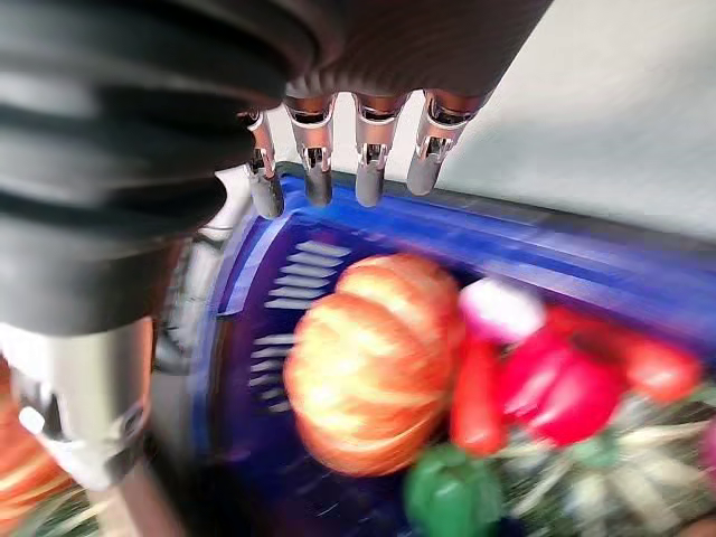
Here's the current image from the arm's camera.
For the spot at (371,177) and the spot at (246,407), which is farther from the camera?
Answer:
The spot at (246,407).
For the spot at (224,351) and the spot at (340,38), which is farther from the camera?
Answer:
The spot at (224,351).
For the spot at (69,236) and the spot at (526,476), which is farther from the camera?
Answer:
The spot at (526,476).
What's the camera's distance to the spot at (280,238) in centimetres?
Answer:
Roughly 35.1 cm.
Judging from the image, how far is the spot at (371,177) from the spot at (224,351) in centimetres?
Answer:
Roughly 27.3 cm.
